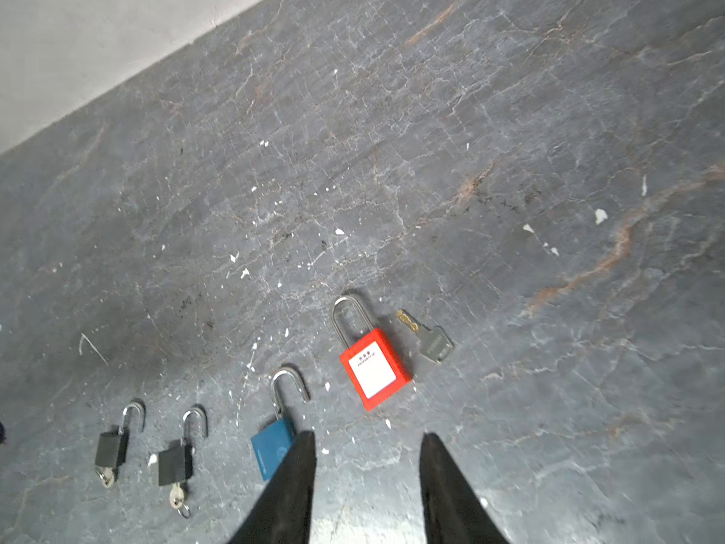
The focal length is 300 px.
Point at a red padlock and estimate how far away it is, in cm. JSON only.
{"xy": [379, 375], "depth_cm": 23.0}
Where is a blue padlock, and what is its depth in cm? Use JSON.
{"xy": [273, 440], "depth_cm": 25.4}
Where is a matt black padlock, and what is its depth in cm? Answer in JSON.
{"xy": [110, 456], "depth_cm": 31.5}
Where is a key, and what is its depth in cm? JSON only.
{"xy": [437, 346], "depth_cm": 23.7}
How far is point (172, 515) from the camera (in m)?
0.287
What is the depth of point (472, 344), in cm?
23.1
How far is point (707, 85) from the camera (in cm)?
21.6
